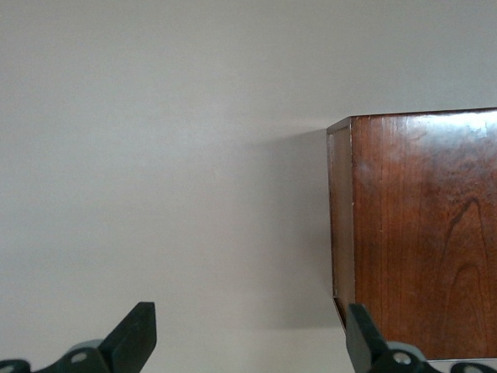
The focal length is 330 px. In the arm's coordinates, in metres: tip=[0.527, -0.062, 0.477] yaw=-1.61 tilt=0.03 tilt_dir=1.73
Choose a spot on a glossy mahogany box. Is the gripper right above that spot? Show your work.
Glossy mahogany box: at (433, 190)
Going straight down, the gripper lands at: (274, 206)
Error right in the image ≈ 0.213 m
Error up in the image ≈ 0.042 m
Image right, in the arm's axes = (cos(yaw), sin(yaw)) = (cos(-1.61), sin(-1.61)) = (-0.039, -0.999)
Image up, in the arm's axes = (-sin(yaw), cos(yaw)) = (0.999, -0.039)
Move = error right * image right + error up * image up = 0.213 * (-0.039, -0.999) + 0.042 * (0.999, -0.039) = (0.034, -0.214) m
Target = tip + move = (0.527, -0.062) + (0.034, -0.214) = (0.561, -0.276) m
Length of the move = sqrt(0.034^2 + (-0.214)^2) = 0.217 m
Lined up (within 0.02 m)? 0.217 >= 0.02, so no
